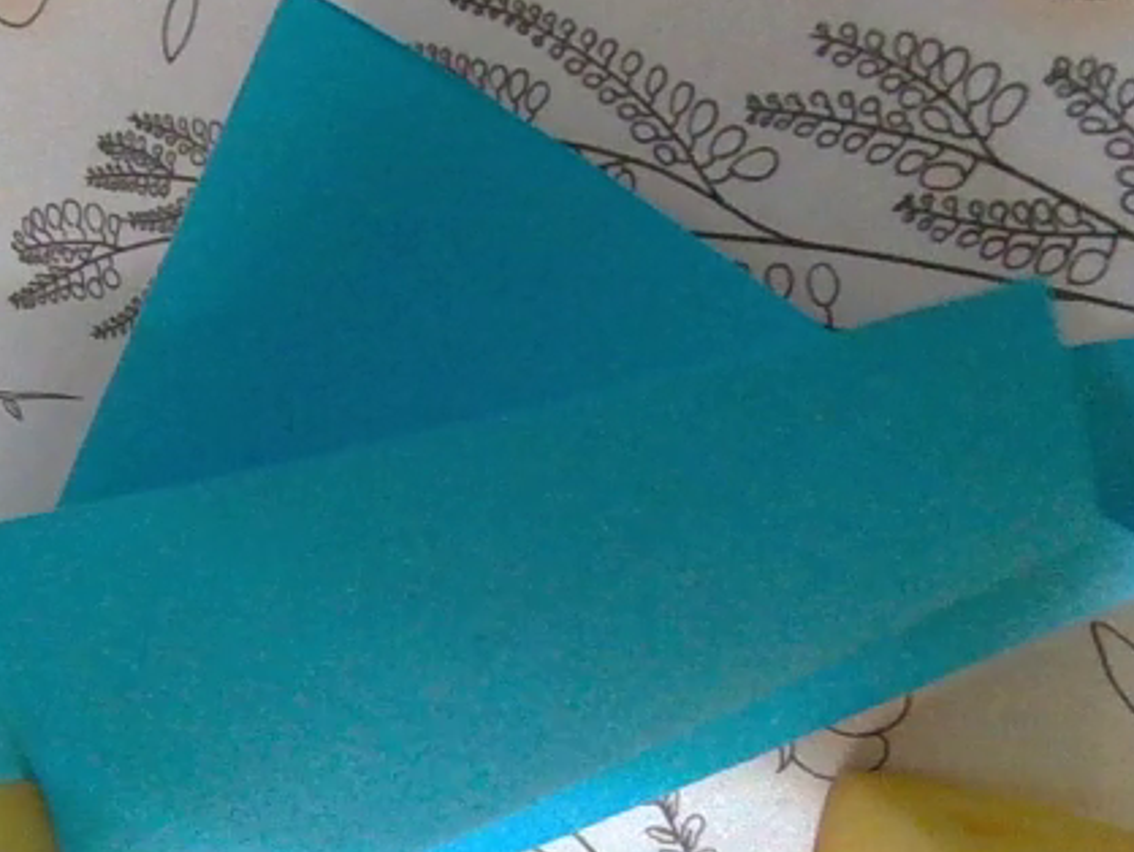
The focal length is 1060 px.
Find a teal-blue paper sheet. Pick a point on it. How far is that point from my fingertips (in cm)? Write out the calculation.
Where the fingertips would meet: at (444, 828), depth ≈ 9.3 cm
Teal-blue paper sheet: at (505, 590), depth ≈ 8.3 cm
Forward = object depth − fingertip depth = 8.3 − 9.3 = -1.0 cm
Right of the fingertips ≈ 0.5 cm
Down from the fingertips ≈ -2.3 cm
Total distance = √(forward² + right² + down²) = √((-1.0)² + 0.5² + (-2.3)²) = 2.6 cm
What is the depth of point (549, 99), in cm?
8.5
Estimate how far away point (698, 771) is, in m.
0.09
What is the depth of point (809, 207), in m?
0.08
